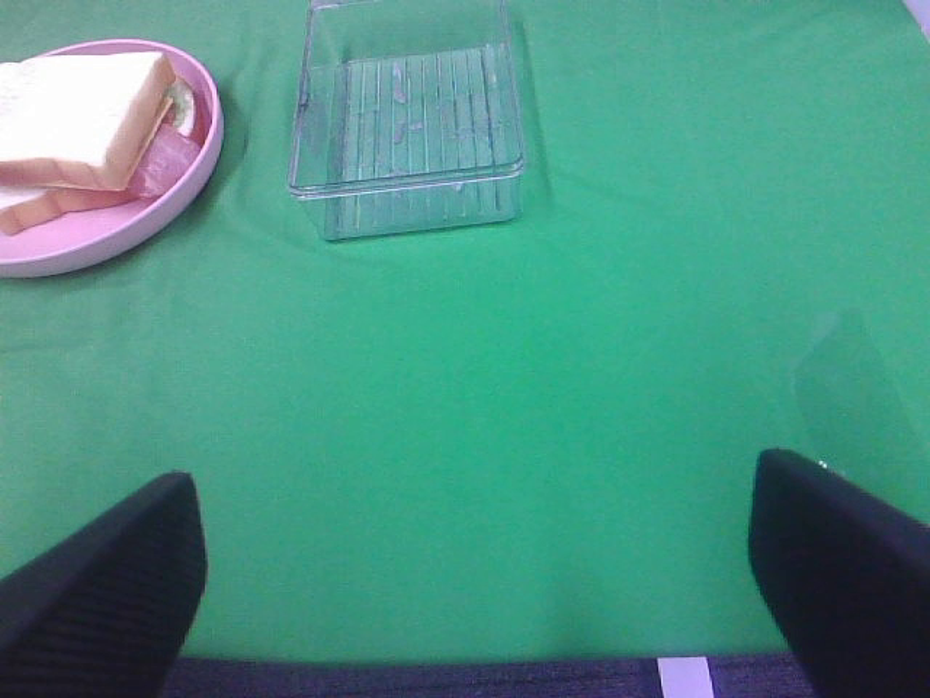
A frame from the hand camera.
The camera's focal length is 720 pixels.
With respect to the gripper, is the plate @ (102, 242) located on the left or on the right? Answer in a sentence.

I'm going with left.

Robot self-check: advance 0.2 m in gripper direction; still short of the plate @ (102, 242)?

Yes.

